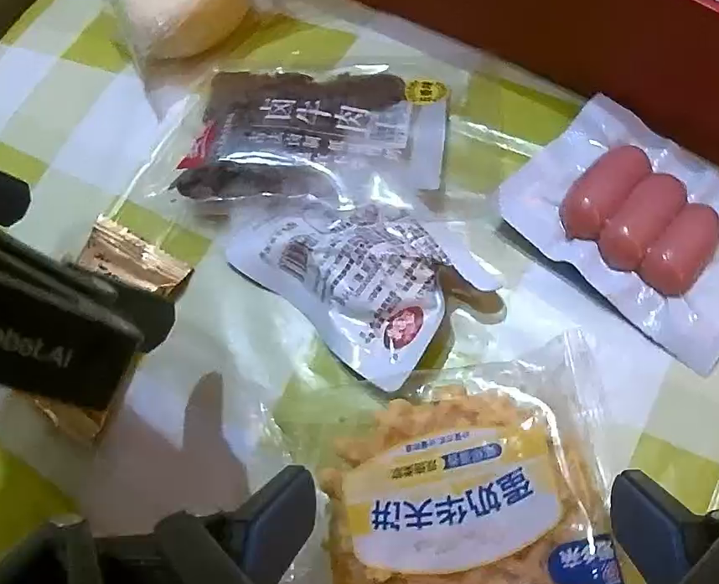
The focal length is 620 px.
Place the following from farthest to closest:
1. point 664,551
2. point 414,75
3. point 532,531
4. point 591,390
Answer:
point 414,75, point 591,390, point 532,531, point 664,551

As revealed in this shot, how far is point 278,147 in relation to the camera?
0.748ft

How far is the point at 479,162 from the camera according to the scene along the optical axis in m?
0.228

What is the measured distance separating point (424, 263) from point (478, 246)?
26mm

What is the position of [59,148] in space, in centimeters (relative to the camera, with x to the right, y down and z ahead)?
(-15.1, -7.2, 28.1)

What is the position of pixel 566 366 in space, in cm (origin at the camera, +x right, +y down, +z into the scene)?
(6.6, 2.4, 19.2)

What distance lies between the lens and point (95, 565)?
70 millimetres

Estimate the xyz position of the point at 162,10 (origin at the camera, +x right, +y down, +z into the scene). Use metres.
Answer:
(-0.090, -0.123, 0.248)

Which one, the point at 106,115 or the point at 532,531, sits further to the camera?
the point at 106,115

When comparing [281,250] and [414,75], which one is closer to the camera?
[281,250]

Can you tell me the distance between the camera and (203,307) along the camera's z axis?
8.97 inches

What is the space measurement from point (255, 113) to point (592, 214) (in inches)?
5.18

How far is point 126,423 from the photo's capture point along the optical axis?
0.708 feet

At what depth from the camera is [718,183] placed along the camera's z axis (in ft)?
0.652

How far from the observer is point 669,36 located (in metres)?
0.178

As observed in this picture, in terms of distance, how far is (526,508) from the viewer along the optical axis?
0.487 feet

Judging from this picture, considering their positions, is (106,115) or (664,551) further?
(106,115)

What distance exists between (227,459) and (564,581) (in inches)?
4.59

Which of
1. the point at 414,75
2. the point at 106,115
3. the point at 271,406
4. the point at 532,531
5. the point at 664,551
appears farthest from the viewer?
the point at 106,115

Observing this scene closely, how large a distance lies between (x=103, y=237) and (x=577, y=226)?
0.181 m

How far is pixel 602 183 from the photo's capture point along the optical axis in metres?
0.201

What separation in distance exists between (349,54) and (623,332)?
166 millimetres

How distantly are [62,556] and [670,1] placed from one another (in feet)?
0.689
